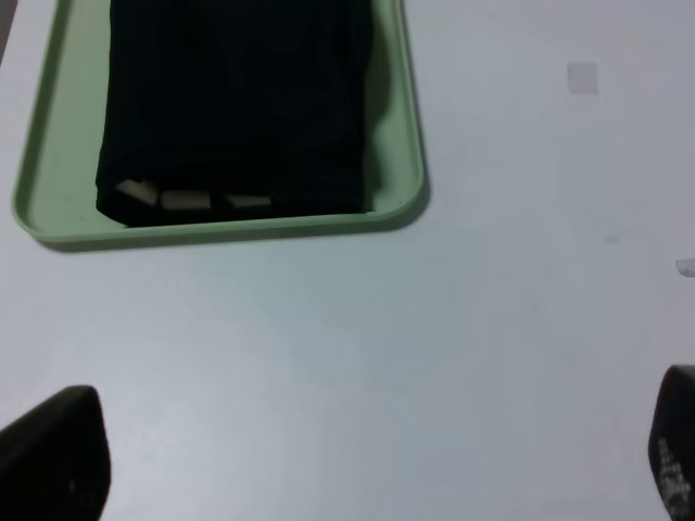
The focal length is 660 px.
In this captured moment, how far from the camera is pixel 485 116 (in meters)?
0.46

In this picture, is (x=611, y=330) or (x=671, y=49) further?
(x=671, y=49)

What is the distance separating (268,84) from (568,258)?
213 millimetres

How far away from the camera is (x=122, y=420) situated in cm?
36.3

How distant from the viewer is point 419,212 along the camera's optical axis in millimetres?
421

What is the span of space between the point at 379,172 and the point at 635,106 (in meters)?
0.18

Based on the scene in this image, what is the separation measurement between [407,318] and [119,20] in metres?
0.27

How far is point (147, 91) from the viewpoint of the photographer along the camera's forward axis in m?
0.40

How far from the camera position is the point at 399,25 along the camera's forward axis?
49.7 cm

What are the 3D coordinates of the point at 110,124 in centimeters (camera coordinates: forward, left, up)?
(39.7, 14.1, 7.9)

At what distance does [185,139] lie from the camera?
0.39 m

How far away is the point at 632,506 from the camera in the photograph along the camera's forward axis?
1.089ft

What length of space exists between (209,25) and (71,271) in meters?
0.18

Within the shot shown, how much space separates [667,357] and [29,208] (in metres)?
0.40

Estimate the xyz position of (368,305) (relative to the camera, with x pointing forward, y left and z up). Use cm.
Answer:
(39.1, -1.3, -2.9)

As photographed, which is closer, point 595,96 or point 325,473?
point 325,473

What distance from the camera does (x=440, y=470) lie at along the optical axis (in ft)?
1.13

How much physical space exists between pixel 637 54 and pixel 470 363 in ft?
0.88

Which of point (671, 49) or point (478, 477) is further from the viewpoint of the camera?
point (671, 49)

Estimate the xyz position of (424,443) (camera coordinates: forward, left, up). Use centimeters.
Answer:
(35.1, -4.1, -9.9)

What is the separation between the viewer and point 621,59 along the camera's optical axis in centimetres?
47.6
